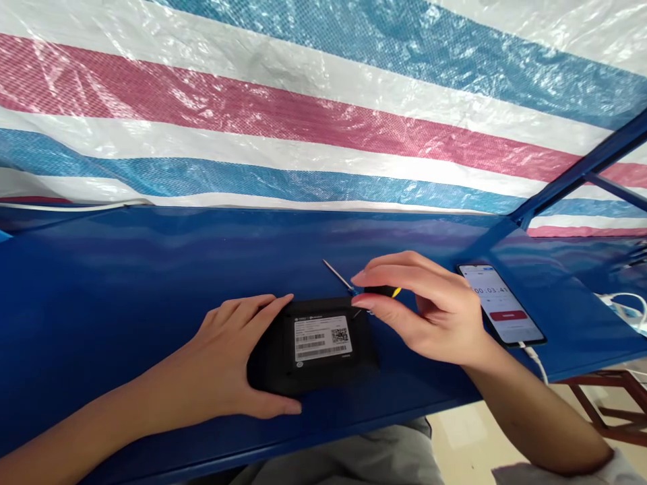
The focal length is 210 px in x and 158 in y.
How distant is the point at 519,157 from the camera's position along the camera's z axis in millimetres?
346

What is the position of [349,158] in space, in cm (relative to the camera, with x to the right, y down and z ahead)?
(4.8, -19.5, 37.2)

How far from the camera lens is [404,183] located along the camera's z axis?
1.379 feet

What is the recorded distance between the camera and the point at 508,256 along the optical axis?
53.0 cm

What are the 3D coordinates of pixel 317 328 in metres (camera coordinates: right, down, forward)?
(-0.004, 0.123, 0.235)

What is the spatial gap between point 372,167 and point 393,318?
0.363 m

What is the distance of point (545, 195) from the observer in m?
0.389

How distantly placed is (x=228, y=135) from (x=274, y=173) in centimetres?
8.2

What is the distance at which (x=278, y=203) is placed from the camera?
1.399 ft

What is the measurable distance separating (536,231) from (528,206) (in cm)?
25.1

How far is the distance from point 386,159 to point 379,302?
14.09 inches

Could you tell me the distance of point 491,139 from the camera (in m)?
0.327

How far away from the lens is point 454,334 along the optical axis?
0.122 metres

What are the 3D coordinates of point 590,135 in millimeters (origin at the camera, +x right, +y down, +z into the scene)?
(459, -245, 287)

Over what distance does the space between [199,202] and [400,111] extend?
383 mm

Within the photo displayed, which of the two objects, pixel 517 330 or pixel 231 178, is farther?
pixel 231 178

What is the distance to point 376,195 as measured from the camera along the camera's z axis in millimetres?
443

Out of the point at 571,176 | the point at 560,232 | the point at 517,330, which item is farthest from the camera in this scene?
the point at 560,232

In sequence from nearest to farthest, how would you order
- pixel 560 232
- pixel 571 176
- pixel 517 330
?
pixel 517 330
pixel 571 176
pixel 560 232

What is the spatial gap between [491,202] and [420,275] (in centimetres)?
50.7

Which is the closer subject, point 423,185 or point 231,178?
point 231,178

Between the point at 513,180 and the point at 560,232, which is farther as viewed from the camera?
the point at 560,232

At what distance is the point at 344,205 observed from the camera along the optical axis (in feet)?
1.467
